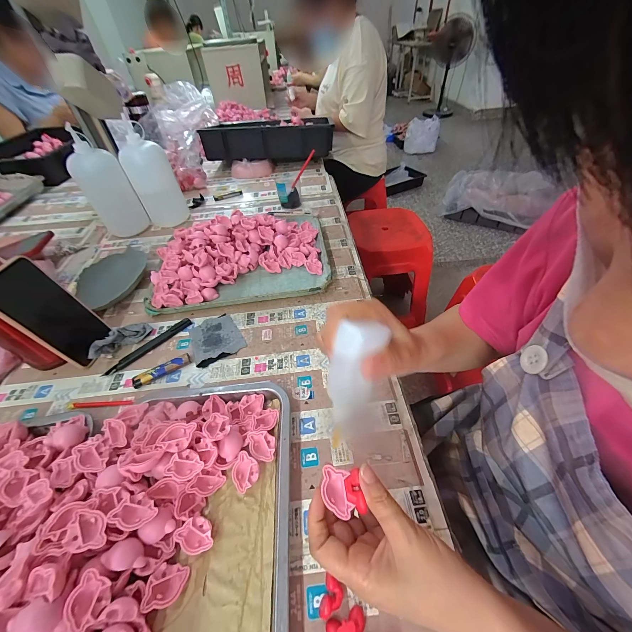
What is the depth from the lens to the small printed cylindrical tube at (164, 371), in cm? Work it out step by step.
Edges: (132, 385), (190, 356)
Real span parallel to the image plane ≈ 9.7 cm
Span in pixels = √((190 − 132)² + (385 − 356)²) = 65 px
Focal length ≈ 280 px
Depth = focal length × real span / span in pixels = 280 × 9.7 / 65 = 41.8 cm
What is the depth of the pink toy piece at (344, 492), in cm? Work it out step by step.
Edges: (344, 469), (344, 521)
Real span parallel to the image plane ≈ 4.1 cm
Span in pixels = 521 − 469 = 52 px
Depth = focal length × real span / span in pixels = 280 × 4.1 / 52 = 22.1 cm
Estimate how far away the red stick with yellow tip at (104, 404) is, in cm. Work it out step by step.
Edges: (67, 406), (133, 403)
Real span parallel to the image plane ≈ 9.2 cm
Span in pixels = √((133 − 67)² + (406 − 403)²) = 66 px
Depth = focal length × real span / span in pixels = 280 × 9.2 / 66 = 39.0 cm
